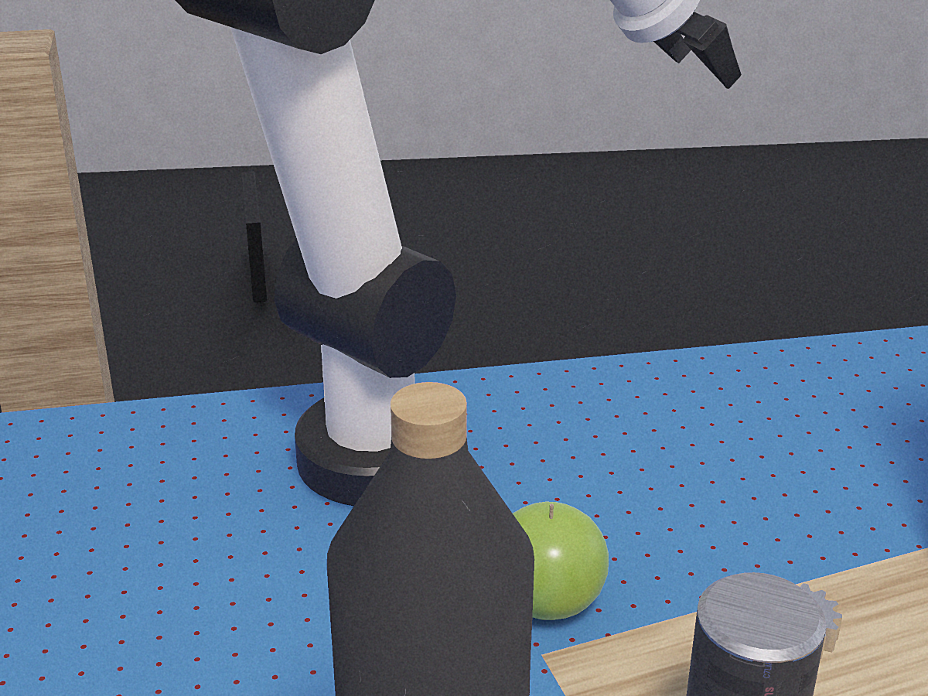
Judging from the image, how far is point (835, 452) from point (342, 34) (inches)? Round it.

20

Please report the distance between the lens and point (342, 34). I need it in inches. Round it.

30

please estimate depth for point (835, 452)
I need it in inches. Round it.

41

How far off is point (777, 206) from whoever took this picture (inches)? Round it.

136

Is point (277, 333) in excess of 200 inches from the lens?

No

Give me the depth of point (382, 133). I need it in inches. Round it.

143

From this vantage point, how far off is point (340, 116) (inches)? Round it.

32

